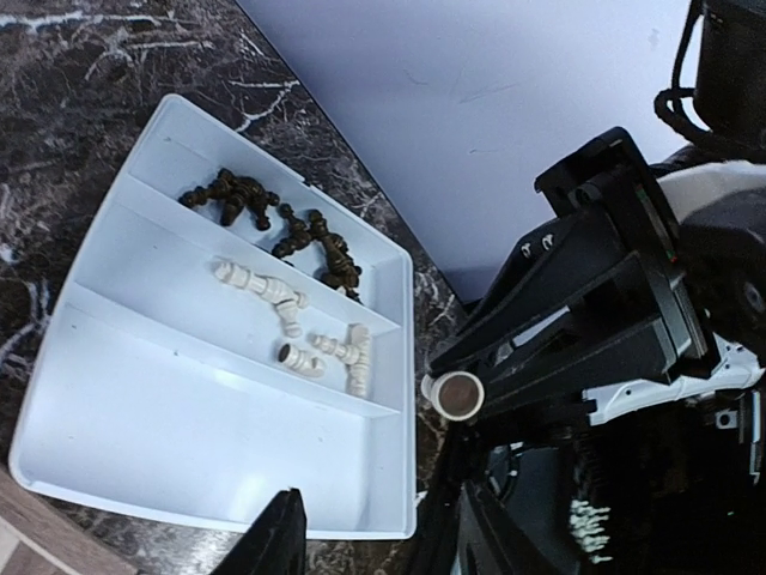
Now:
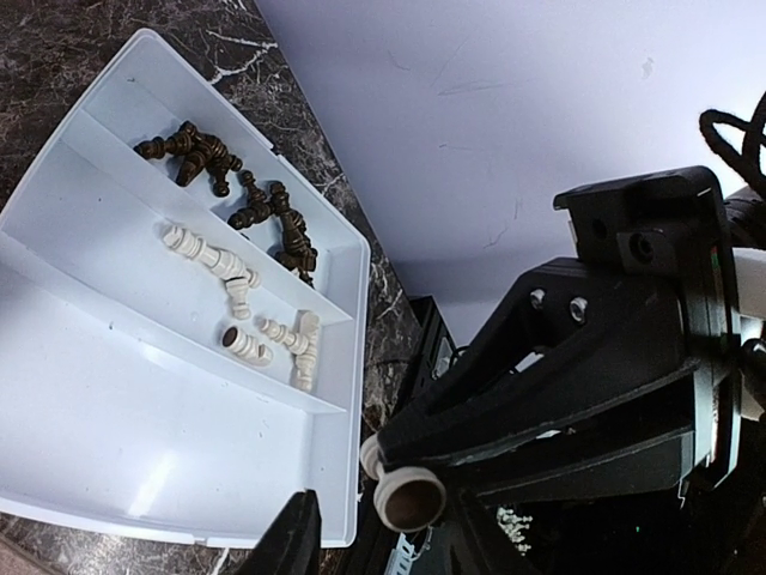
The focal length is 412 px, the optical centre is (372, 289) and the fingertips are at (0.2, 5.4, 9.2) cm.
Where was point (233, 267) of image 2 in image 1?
[281, 292]
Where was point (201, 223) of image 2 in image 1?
[247, 256]
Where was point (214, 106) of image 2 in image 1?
[246, 152]
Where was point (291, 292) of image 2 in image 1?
[339, 309]
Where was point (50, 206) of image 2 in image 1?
[112, 257]
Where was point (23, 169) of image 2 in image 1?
[84, 229]
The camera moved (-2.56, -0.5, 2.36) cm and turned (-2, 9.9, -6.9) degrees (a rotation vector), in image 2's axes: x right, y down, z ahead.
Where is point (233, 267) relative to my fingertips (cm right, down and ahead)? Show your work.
In image 1: (281, 292)
Lens distortion: too large to triangulate
Depth by eye: about 26.3 cm
Right of the camera: about -9.2 cm
Down from the camera: about -1.4 cm
From the fingertips = (right, down, depth) - fingertips = (-9.2, -1.4, 26.3) - (0.2, 5.4, 9.2) = (-9.4, -6.8, 17.1) cm
Would closing now pinch that exact spot? no
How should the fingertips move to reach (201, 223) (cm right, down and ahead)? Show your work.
In image 1: (247, 256)
Lens distortion: too large to triangulate
Depth by eye: about 24.1 cm
Right of the camera: about -10.7 cm
Down from the camera: about -4.1 cm
From the fingertips = (right, down, depth) - fingertips = (-10.7, -4.1, 24.1) - (0.2, 5.4, 9.2) = (-10.9, -9.5, 14.9) cm
Would closing now pinch that exact spot? no
